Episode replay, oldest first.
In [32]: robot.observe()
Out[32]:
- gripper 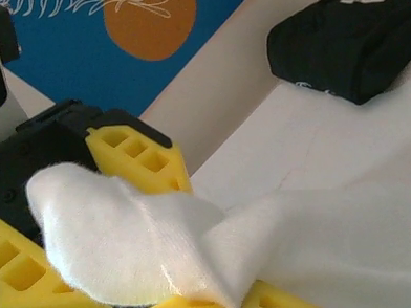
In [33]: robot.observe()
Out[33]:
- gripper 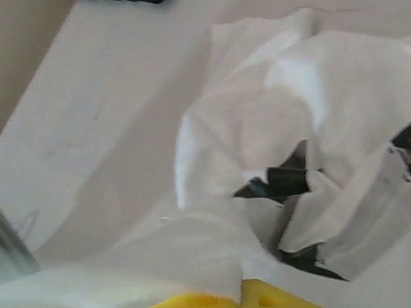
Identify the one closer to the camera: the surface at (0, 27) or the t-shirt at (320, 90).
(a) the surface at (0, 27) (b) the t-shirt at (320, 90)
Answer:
b
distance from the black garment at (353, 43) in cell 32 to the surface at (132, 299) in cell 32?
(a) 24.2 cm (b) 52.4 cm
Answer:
b
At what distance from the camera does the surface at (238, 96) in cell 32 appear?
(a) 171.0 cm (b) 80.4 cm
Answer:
b
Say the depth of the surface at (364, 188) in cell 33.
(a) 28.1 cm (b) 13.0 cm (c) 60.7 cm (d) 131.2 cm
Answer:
a
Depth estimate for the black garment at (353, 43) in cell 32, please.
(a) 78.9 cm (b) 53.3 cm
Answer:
b
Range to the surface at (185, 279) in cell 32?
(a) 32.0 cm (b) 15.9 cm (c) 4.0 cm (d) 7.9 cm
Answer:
d
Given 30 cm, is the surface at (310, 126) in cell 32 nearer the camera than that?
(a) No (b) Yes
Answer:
a
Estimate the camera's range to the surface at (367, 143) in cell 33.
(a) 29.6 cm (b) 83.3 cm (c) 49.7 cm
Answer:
a
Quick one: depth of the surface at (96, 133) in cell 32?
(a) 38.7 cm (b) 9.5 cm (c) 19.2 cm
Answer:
c
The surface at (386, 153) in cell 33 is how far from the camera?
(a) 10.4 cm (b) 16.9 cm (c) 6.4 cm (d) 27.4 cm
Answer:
d
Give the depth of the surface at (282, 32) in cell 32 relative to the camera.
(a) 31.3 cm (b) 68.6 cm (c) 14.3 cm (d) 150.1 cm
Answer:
b
